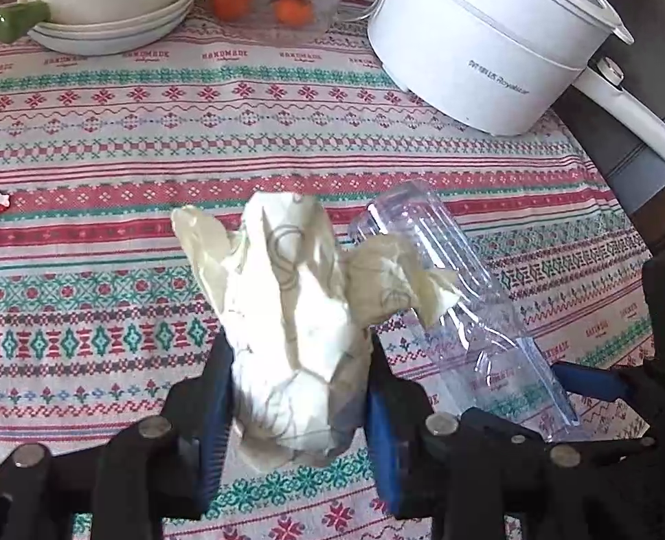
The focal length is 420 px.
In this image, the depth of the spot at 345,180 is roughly 31 cm.
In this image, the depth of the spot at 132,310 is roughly 21 cm.
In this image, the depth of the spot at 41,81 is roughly 25 cm.
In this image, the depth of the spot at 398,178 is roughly 33 cm.
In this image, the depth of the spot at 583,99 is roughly 56 cm.
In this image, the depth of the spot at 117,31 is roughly 26 cm.
